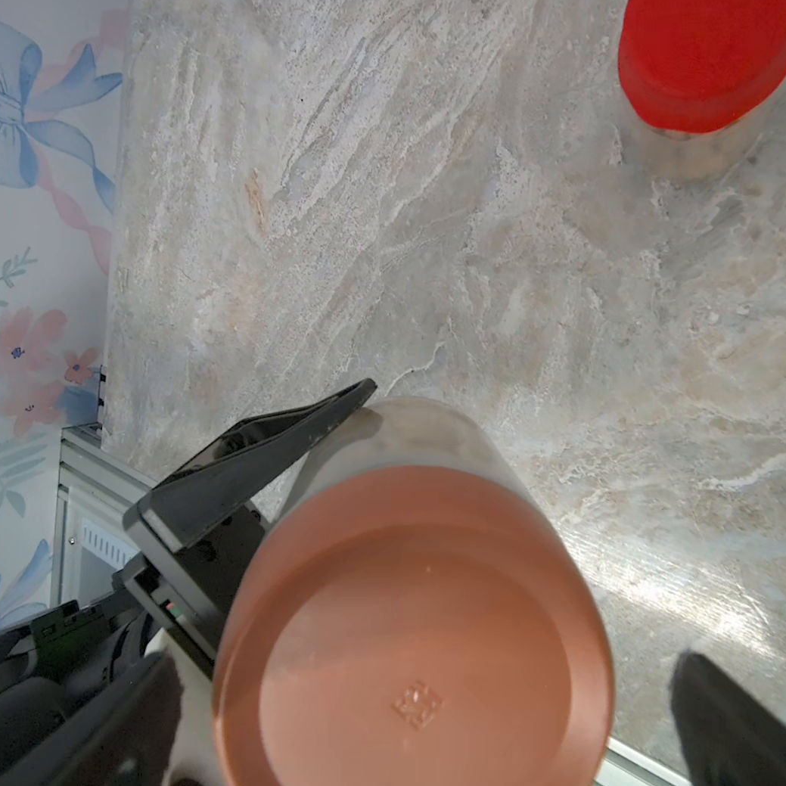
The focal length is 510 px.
Relative to the brown lid at <415, 693>, does the jar at <713, 27> belong to the background or the foreground of the shot?
(A) the background
(B) the foreground
A
Suppose someone insists the jar at <713, 27> is not farther from the camera than the brown lid at <415, 693>. Are they wrong or right?
(A) right
(B) wrong
B
From the camera's view, which side of the jar at <713, 27> should you push, left or right, to slide it toward the brown lid at <415, 693>?
(A) left
(B) right
B
Going sideways from the right border of the picture to the brown lid at <415, 693>, would the path cross the jar at <713, 27>'s horizontal position?
(A) no
(B) yes
B
